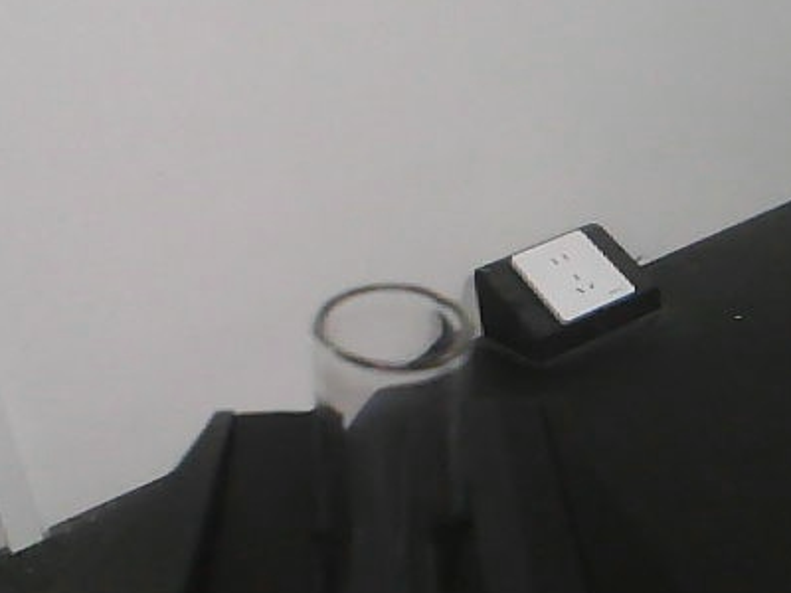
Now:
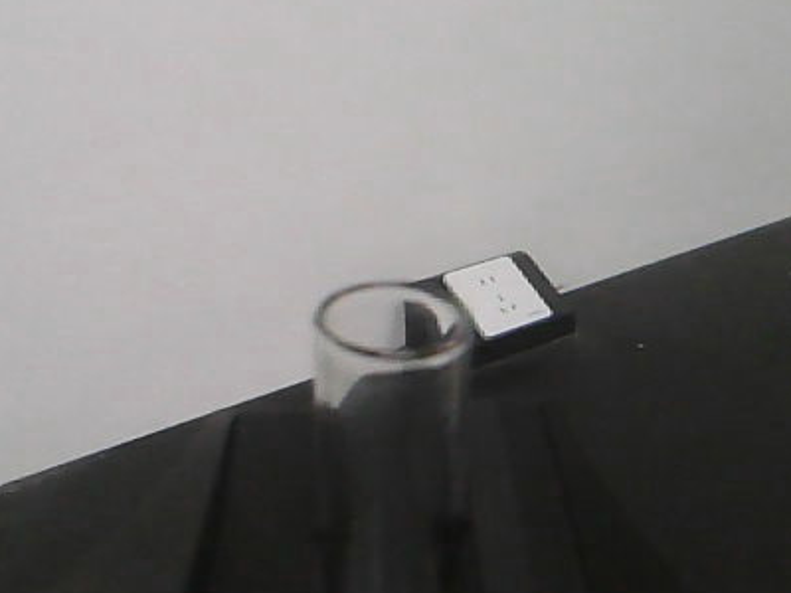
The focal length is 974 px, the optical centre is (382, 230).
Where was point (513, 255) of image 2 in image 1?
[585, 229]
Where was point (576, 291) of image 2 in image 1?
[658, 262]
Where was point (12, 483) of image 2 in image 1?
[66, 522]
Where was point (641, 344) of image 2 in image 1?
[740, 315]
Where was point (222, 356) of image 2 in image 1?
[278, 366]
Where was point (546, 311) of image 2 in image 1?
[628, 287]
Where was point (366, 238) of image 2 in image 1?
[423, 224]
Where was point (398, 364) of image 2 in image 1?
moved
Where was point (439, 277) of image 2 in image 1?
[507, 260]
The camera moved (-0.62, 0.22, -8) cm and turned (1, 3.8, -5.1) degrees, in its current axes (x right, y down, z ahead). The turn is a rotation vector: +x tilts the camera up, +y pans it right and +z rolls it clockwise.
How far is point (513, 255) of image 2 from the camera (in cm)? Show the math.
In image 1: (585, 229)
Lens distortion: small
With the camera's turn undone = (585, 229) rotated by (-1, -3.8, 5.1) degrees = (517, 261)
Shift in y = 261 - 255 = 6 px, too small to triangulate
Depth: about 102.7 cm
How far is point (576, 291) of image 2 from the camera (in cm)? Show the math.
In image 1: (658, 262)
Lens distortion: small
With the camera's turn undone = (658, 262) rotated by (-1, -3.8, 5.1) degrees = (585, 300)
Shift in x = 585 - 576 = 9 px, too small to triangulate
Depth: about 109.1 cm
